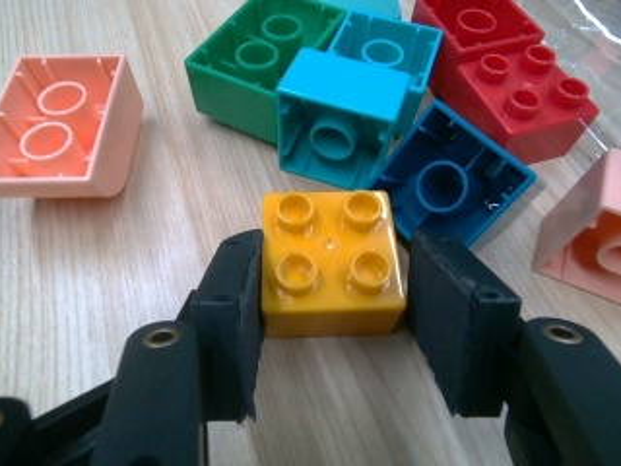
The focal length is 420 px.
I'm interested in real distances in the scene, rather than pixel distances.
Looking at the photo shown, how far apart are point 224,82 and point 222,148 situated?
24mm

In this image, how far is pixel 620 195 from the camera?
9.3 cm

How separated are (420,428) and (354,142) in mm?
73

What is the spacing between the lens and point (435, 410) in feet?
0.323

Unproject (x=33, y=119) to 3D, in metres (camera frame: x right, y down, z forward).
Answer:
(-0.078, -0.032, 0.117)

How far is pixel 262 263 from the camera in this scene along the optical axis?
87 millimetres

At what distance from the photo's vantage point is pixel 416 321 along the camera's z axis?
0.295 ft

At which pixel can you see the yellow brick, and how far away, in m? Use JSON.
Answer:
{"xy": [332, 263], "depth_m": 0.085}

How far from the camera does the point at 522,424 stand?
2.59 inches

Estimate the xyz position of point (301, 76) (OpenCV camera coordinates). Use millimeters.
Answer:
(-2, -41, 109)

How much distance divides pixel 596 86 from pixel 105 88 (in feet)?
0.563

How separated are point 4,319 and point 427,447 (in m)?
0.108

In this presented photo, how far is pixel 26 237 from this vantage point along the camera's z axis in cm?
11.8

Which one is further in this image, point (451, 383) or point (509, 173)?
point (509, 173)

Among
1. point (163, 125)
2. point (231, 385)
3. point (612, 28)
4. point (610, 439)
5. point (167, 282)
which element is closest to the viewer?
point (610, 439)

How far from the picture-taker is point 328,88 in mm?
108

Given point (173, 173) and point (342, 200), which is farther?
point (173, 173)

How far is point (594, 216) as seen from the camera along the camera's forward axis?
9.3 cm
